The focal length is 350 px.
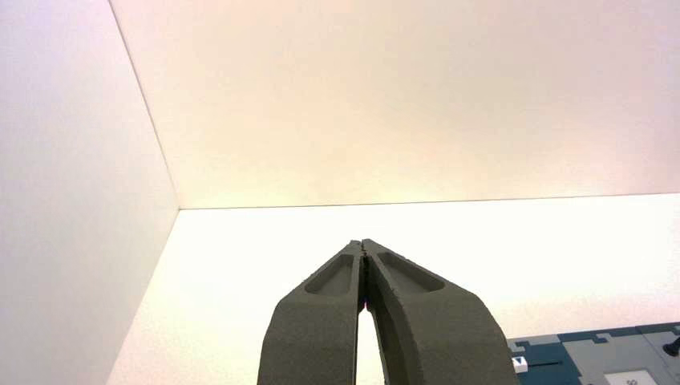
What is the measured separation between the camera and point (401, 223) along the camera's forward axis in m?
0.66

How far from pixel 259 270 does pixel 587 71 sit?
0.63 metres

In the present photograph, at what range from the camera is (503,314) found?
509mm

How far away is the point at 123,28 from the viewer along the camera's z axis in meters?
0.50

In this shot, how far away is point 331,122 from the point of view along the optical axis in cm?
59.9

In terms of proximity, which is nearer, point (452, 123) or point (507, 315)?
point (507, 315)

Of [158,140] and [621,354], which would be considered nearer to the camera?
[621,354]

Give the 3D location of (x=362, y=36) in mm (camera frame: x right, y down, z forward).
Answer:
(36, -236, 520)

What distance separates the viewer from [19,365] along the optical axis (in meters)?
0.31

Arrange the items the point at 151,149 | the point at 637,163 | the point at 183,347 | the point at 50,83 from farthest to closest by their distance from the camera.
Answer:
the point at 637,163, the point at 151,149, the point at 183,347, the point at 50,83

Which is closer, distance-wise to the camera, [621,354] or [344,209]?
[621,354]

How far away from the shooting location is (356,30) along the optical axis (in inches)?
20.21

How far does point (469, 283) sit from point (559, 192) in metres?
0.33

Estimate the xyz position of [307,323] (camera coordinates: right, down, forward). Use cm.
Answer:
(-0.7, 2.8, 7.5)

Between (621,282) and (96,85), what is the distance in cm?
82.4

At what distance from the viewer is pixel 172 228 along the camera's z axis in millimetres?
639

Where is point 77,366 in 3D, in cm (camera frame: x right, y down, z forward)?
(-29.1, 19.2, 38.3)

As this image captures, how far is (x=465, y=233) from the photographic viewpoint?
63.6cm

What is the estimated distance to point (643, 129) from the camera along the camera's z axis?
2.079ft

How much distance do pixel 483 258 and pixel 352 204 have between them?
26.3 cm

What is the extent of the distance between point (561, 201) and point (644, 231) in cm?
14.3

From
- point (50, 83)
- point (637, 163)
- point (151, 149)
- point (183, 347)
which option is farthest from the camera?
point (637, 163)

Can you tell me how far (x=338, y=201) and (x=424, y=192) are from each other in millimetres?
173
